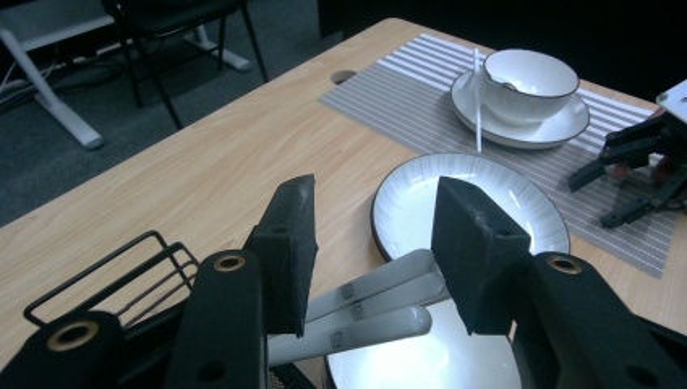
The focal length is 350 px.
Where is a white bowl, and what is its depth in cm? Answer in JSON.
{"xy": [530, 83], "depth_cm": 47.7}
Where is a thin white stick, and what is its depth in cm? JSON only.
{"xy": [478, 106], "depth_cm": 45.3}
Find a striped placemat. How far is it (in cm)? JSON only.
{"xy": [394, 98], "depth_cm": 52.7}
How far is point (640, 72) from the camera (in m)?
1.239
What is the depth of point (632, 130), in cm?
36.7
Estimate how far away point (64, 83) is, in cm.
163.2
